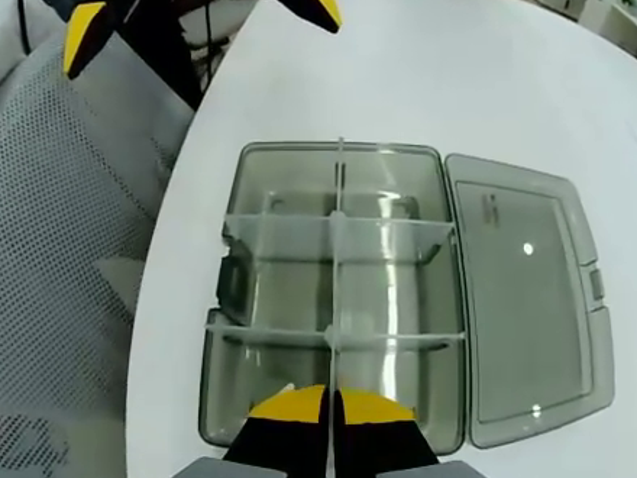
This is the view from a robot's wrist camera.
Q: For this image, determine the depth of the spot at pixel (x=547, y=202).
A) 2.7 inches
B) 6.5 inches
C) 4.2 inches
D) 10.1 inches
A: B
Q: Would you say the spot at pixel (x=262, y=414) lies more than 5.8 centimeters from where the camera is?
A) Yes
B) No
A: A
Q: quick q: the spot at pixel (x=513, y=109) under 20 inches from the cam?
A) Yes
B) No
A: A
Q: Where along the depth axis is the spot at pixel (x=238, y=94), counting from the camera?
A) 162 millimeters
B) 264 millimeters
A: B
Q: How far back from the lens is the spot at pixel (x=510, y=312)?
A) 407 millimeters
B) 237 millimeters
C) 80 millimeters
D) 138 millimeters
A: D
